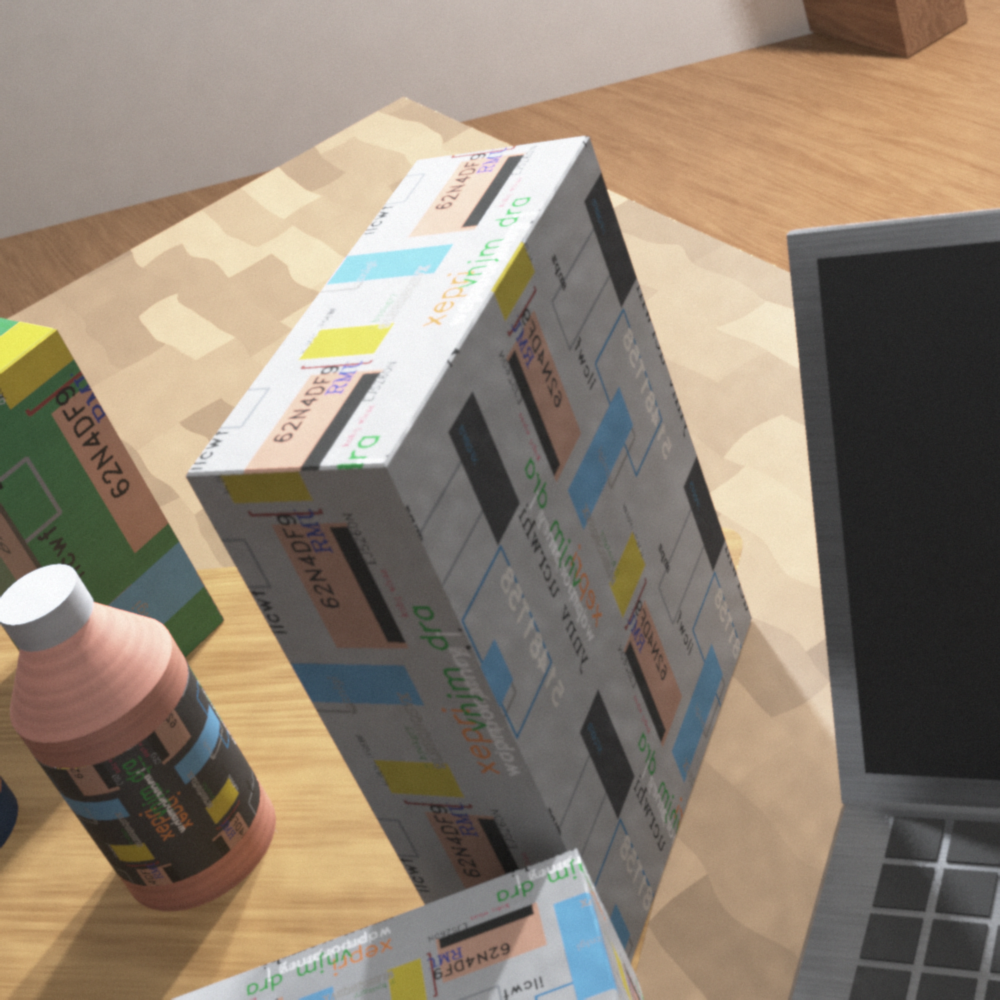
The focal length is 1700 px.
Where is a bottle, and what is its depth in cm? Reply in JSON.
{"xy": [133, 744], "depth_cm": 58.9}
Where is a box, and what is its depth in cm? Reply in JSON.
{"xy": [490, 531], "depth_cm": 47.1}
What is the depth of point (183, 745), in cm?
60.3
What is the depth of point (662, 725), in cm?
57.4
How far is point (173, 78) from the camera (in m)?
3.02
